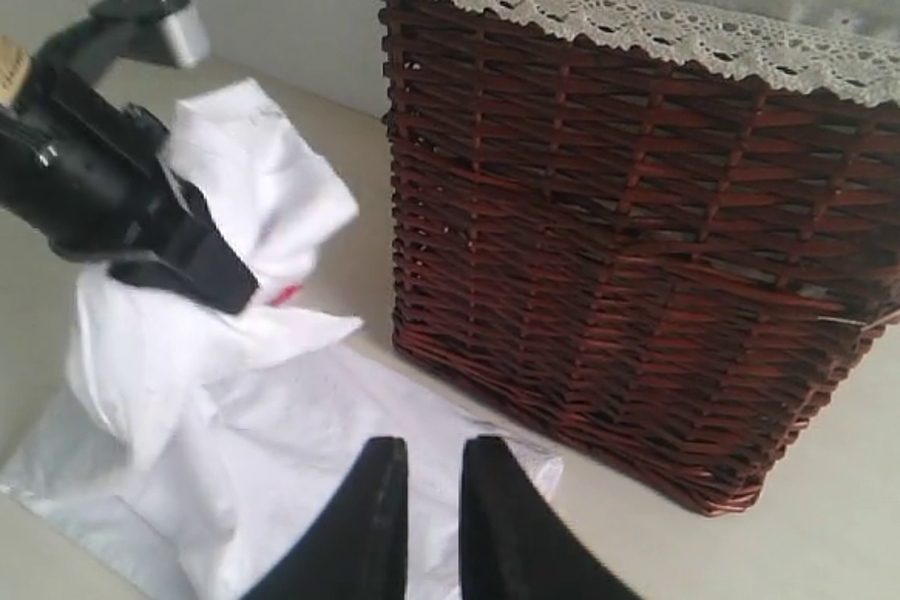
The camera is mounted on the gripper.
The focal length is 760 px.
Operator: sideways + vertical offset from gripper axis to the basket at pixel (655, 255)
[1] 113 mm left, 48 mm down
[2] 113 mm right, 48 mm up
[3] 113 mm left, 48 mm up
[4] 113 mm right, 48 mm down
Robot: [4]
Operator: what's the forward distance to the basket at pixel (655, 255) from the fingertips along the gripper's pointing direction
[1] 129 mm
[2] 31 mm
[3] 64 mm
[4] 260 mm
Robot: [4]
